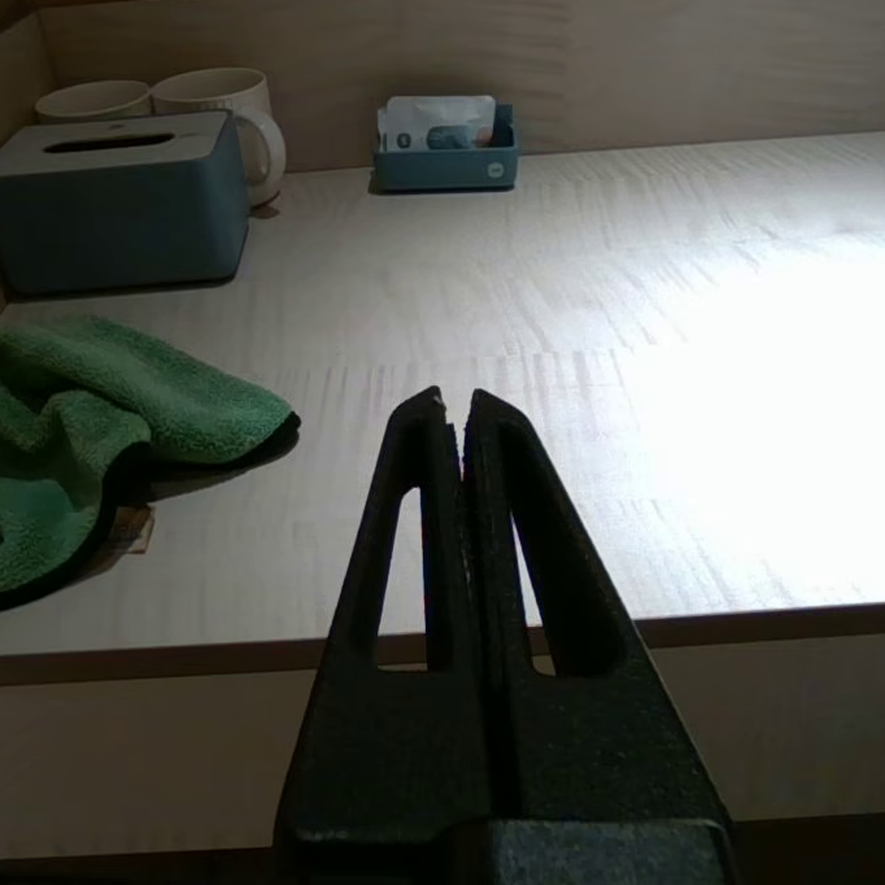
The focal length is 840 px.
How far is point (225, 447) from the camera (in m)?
0.417
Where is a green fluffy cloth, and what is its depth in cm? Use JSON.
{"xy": [81, 409], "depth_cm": 39.2}
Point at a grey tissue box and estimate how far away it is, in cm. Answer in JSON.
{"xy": [109, 197], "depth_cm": 54.5}
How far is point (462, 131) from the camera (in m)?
0.682
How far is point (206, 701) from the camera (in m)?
0.354
